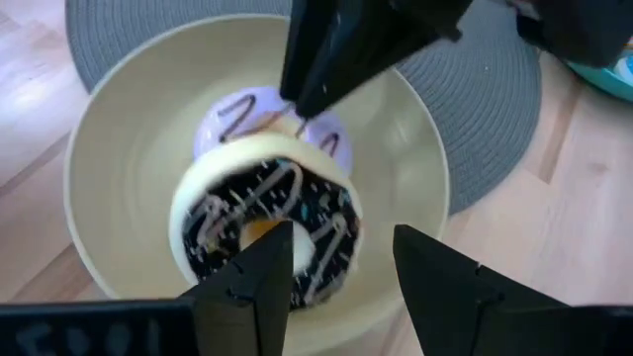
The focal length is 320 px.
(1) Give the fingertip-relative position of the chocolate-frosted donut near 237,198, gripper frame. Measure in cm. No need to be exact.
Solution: The arm brings its fingertips to the chocolate-frosted donut near 237,198 by translating the gripper 4 centimetres left, 1 centimetre up and 2 centimetres forward.
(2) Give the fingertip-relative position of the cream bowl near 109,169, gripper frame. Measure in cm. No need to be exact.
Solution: The arm brings its fingertips to the cream bowl near 109,169 by translating the gripper 13 centimetres left, 0 centimetres up and 7 centimetres forward.
